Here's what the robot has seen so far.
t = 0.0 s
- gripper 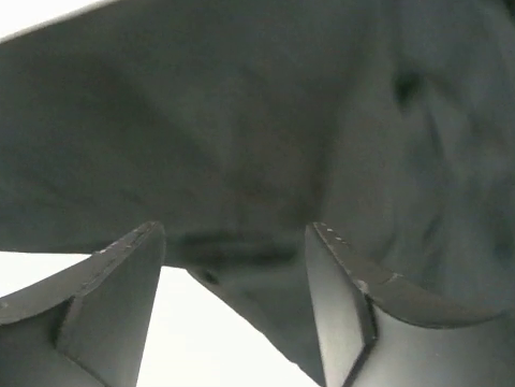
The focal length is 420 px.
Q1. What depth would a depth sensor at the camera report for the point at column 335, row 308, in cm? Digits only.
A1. 10.5

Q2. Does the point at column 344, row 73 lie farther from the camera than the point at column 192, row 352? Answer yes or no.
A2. No

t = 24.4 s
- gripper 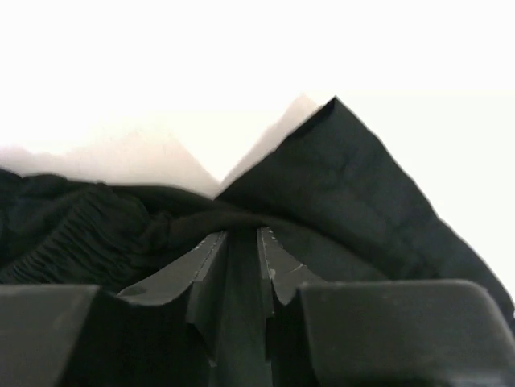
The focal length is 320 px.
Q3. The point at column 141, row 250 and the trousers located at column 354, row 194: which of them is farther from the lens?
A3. trousers located at column 354, row 194

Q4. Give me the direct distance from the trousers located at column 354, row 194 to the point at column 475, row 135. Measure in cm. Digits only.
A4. 8.1

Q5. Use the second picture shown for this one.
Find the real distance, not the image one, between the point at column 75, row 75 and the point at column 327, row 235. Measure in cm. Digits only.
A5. 14.6

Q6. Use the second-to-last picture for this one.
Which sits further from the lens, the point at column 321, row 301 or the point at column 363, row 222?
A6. point at column 363, row 222

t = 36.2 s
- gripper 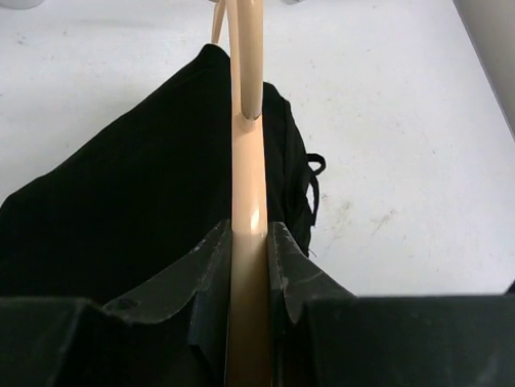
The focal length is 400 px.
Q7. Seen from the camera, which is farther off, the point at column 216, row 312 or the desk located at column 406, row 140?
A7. desk located at column 406, row 140

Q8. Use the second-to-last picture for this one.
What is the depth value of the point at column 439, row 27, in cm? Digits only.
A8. 15.8

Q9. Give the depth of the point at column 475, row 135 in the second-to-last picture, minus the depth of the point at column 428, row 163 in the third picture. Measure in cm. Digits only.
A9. -36.4

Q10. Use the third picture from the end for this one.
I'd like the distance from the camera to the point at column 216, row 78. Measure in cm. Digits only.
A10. 21.2

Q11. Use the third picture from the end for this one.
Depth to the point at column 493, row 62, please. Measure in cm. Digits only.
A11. 24.6

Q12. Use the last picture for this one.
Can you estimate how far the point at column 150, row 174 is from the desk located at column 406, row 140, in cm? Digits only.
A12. 37.0

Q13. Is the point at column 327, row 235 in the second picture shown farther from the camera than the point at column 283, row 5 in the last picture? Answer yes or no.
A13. No

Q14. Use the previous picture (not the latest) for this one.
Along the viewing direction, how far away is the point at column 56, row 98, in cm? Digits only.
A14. 14.5

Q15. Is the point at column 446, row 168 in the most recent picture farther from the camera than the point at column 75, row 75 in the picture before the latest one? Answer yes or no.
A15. Yes

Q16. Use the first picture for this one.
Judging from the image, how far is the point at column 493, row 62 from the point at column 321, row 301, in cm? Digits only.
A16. 20.4

